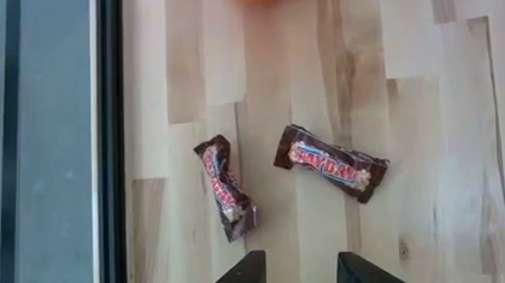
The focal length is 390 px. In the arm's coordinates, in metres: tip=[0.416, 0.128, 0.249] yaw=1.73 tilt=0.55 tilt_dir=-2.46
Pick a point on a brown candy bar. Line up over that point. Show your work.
Brown candy bar: pixel (353, 170)
Going straight down, the gripper lands at: (363, 254)
Offset right in the image ≈ -0.004 m
Offset up in the image ≈ 0.071 m
Image right, in the arm's axes = (cos(yaw), sin(yaw)) = (cos(1.73), sin(1.73)) = (-0.159, 0.987)
Image up, in the arm's axes = (-sin(yaw), cos(yaw)) = (-0.987, -0.159)
Move = offset right × image right + offset up × image up = -0.004 × (-0.159, 0.987) + 0.071 × (-0.987, -0.159) = (-0.069, -0.015) m
Target = tip + move = (0.416, 0.128) + (-0.069, -0.015) = (0.347, 0.113) m
Length of the move = √((-0.069)² + (-0.015)²) = 0.071 m
Already lined up (within 0.02 m)? 0.071 ≥ 0.02, so no
